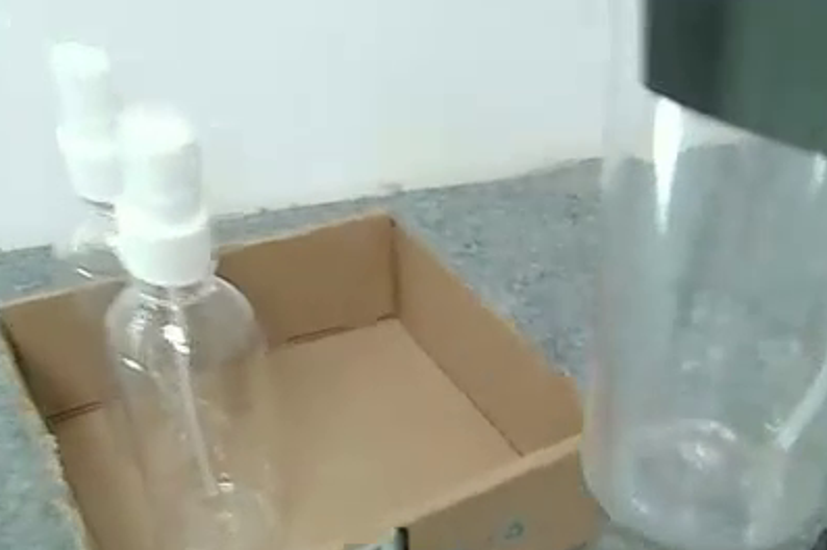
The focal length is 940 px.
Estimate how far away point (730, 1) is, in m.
0.10
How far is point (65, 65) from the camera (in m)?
0.26
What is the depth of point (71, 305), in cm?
33.7
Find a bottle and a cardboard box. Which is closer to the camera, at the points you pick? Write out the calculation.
Bottle: at (184, 332), depth ≈ 26.1 cm
Cardboard box: at (430, 423), depth ≈ 37.5 cm
Comparison: 26.1 < 37.5
Answer: bottle
